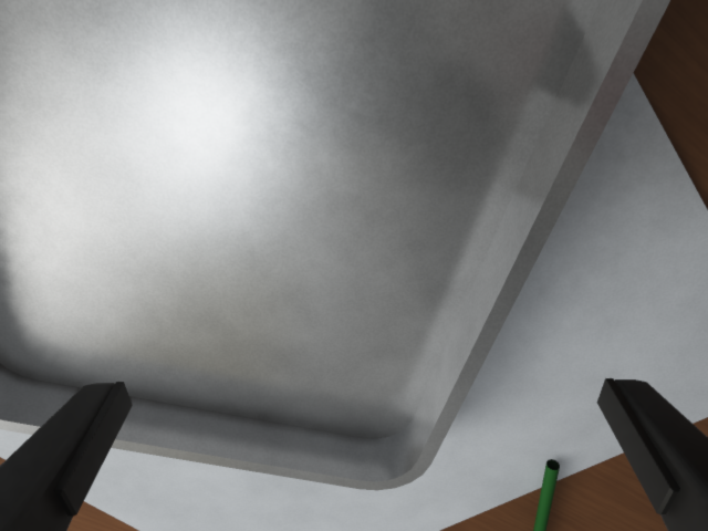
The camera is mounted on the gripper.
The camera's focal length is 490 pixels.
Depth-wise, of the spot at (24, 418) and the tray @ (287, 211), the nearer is the tray @ (287, 211).
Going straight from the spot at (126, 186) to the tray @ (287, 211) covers 5 centimeters.
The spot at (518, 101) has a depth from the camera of 13 centimeters.
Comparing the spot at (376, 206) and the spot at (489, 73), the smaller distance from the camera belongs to the spot at (489, 73).
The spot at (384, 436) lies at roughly 21 centimeters from the camera.
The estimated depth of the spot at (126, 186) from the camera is 15 centimeters.
